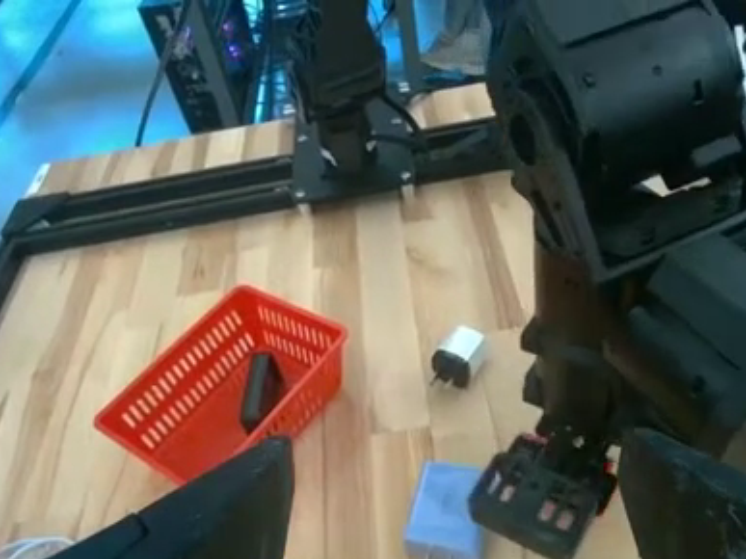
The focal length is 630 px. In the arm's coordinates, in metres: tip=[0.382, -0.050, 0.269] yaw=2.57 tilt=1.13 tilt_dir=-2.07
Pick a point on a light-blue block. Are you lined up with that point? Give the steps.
Light-blue block: at (444, 515)
Spot straight below the gripper: below the picture
Gap right in the picture ≈ -0.027 m
Gap up in the picture ≈ 0.129 m
Picture right, in the arm's axes = (cos(yaw), sin(yaw)) = (cos(2.57), sin(2.57)) = (-0.841, 0.541)
Picture up, in the arm's axes = (-sin(yaw), cos(yaw)) = (-0.541, -0.841)
Move = gap right × picture right + gap up × picture up = -0.027 × (-0.841, 0.541) + 0.129 × (-0.541, -0.841) = (-0.047, -0.123) m
New position = tip + move = (0.382, -0.050) + (-0.047, -0.123) = (0.335, -0.173) m
Length of the move = √((-0.047)² + (-0.123)²) = 0.132 m
Lined up (within 0.02 m)? 0.132 ≥ 0.02, so no
